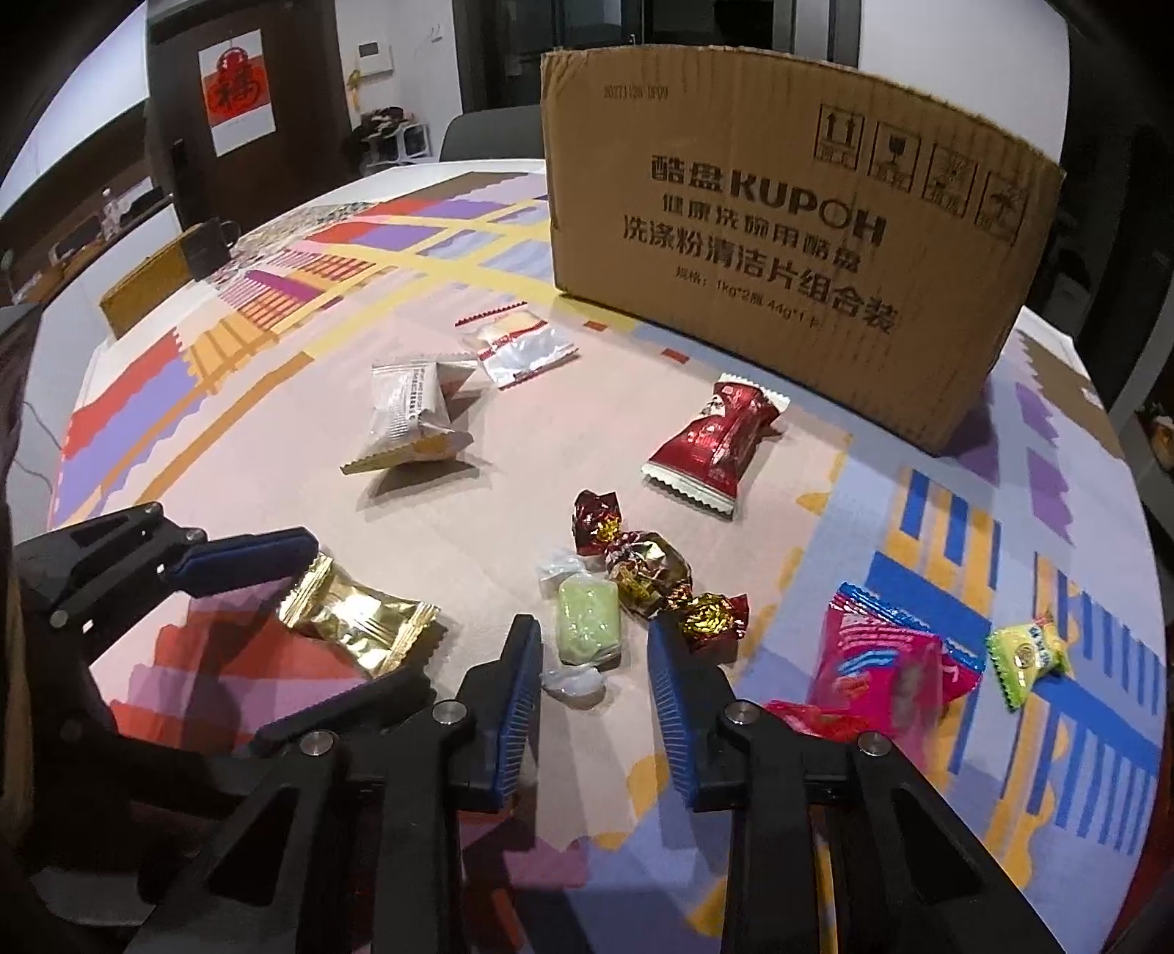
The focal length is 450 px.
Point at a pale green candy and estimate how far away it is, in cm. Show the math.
Position in the image: (588, 601)
Edges: (588, 574), (588, 662)
Size in pixels = 662 − 574 = 88 px
True size ≈ 2.5 cm
Depth = focal length × true size / size in pixels = 450 × 2.5 / 88 = 12.8 cm
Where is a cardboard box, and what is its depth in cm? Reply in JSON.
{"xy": [845, 230], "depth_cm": 12.7}
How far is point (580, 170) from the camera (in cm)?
17.6
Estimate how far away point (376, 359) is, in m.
0.223
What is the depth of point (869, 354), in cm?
15.7
